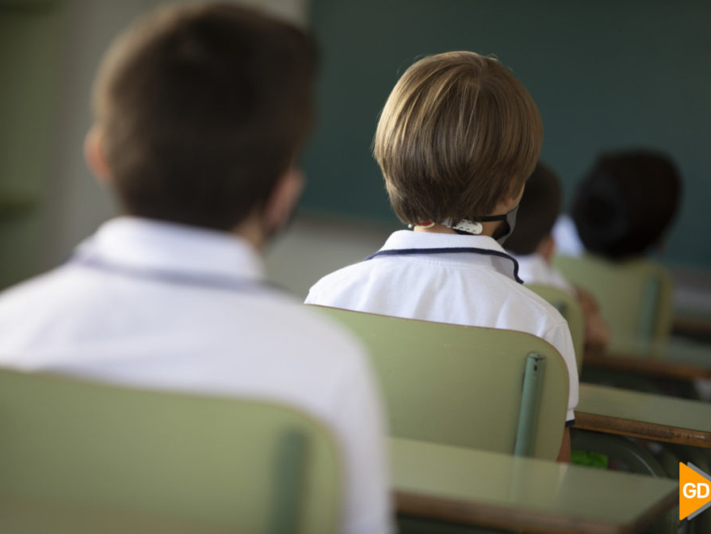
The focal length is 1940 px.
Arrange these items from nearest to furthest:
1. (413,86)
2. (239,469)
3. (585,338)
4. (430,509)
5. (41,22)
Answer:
(239,469) < (430,509) < (413,86) < (585,338) < (41,22)

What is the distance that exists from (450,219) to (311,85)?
1658 millimetres

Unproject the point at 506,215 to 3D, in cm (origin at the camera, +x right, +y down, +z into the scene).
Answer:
(28, -9, 356)

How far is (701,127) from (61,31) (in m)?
3.21

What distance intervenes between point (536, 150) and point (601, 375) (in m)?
2.44

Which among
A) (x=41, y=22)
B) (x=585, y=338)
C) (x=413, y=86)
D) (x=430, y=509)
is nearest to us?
(x=430, y=509)

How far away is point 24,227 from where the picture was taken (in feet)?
31.2

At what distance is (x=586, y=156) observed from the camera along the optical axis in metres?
10.1

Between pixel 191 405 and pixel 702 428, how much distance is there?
1956mm

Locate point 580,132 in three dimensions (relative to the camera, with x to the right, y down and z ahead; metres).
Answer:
(1.18, -0.70, 10.14)

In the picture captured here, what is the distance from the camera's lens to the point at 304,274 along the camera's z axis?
11171mm

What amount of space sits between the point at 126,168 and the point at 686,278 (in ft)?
28.0

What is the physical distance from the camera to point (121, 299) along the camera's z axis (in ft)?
5.40

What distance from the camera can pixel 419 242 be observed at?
3215 millimetres

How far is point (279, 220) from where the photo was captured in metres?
1.91

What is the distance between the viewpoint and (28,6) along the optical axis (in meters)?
9.27

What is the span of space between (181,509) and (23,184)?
796 cm

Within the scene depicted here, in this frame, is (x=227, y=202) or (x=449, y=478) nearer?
(x=227, y=202)

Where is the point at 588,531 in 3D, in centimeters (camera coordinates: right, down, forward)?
(23, 27, 195)

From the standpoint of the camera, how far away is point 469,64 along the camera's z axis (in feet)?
11.4

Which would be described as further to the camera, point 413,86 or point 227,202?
point 413,86

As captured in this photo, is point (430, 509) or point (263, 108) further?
point (430, 509)

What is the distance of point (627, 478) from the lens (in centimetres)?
238
